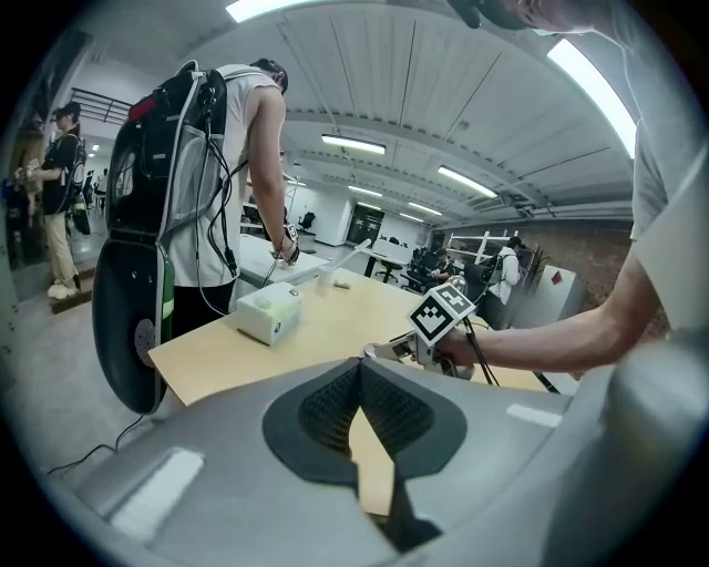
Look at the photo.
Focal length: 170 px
Any idea how far point (320, 199) is from point (374, 389)?
1. 38.6 feet
2. 84.4 feet
3. 8.1 feet
4. 17.7 feet
=> 4.
From the camera, how far is point (326, 131)?
1. 5.0 feet
2. 8.4 feet
3. 1.8 feet
4. 3.0 feet
=> 2.
In three-dimensional space, how far apart are point (326, 131) and point (287, 143)?
1. 2.6 feet
2. 4.0 feet
=> 2.
How far is point (298, 213) away from point (309, 333)?
1. 17.5 feet
2. 27.6 feet
3. 43.4 feet
=> 1.
